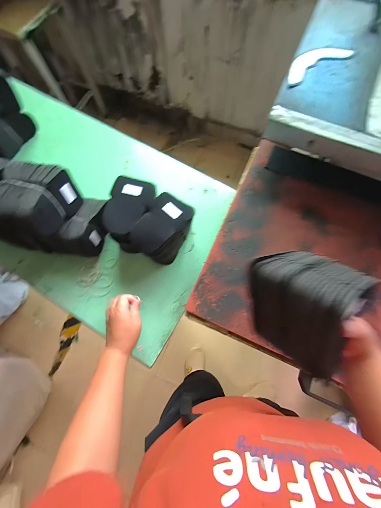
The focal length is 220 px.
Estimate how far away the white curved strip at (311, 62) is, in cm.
51.3
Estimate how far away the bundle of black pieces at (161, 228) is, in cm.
54.5
